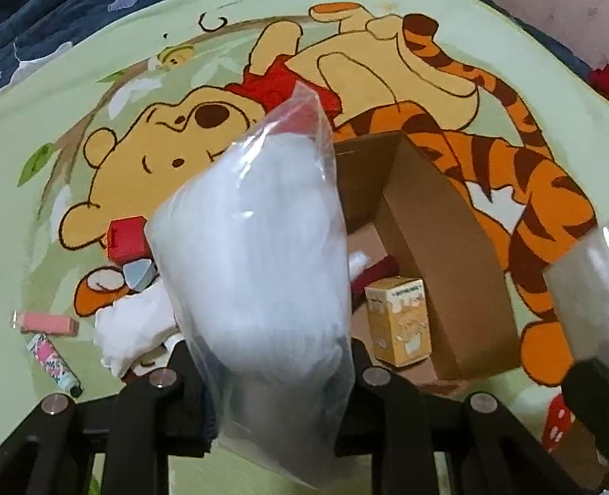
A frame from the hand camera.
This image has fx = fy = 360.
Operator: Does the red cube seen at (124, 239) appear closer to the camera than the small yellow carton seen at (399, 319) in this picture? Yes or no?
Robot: No
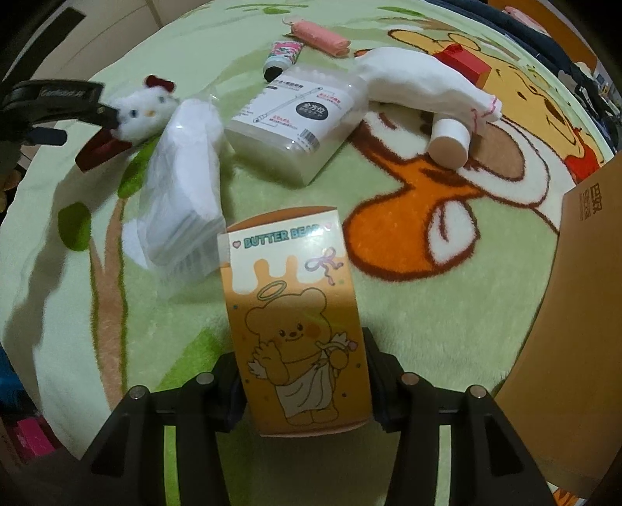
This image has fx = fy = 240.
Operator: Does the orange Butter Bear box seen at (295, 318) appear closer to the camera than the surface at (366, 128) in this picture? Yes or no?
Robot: Yes
